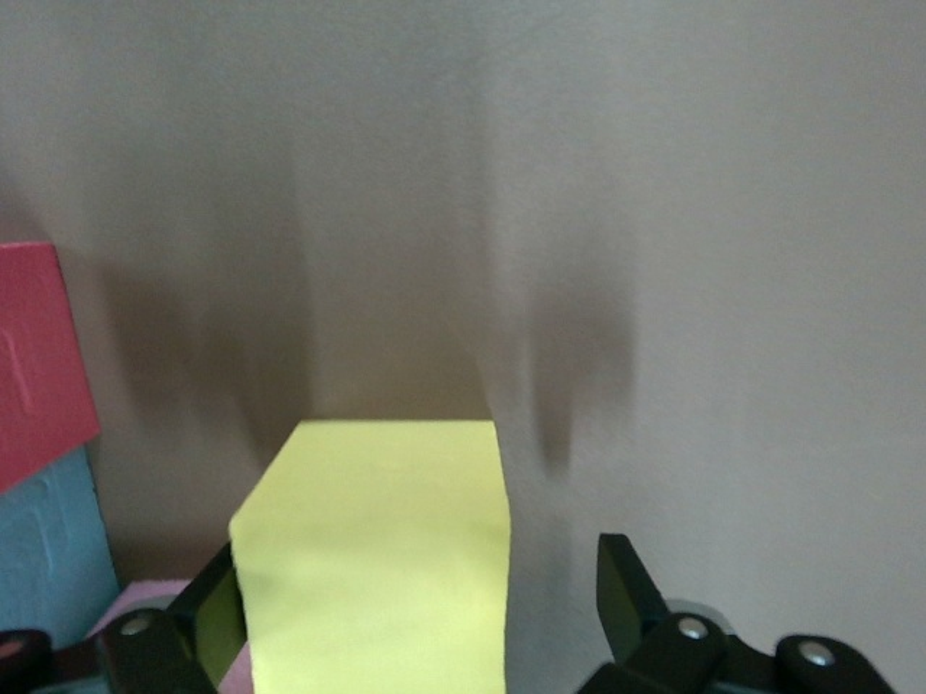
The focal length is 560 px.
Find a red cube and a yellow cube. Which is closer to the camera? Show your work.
Red cube: at (42, 376), depth ≈ 15.6 cm
Yellow cube: at (374, 557), depth ≈ 12.1 cm
Comparison: 12.1 < 15.6
Closer to the camera: yellow cube
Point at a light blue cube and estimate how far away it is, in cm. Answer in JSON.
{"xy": [51, 541], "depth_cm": 16.2}
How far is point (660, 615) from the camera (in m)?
0.114
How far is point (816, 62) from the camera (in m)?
0.154
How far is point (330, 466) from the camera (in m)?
0.147
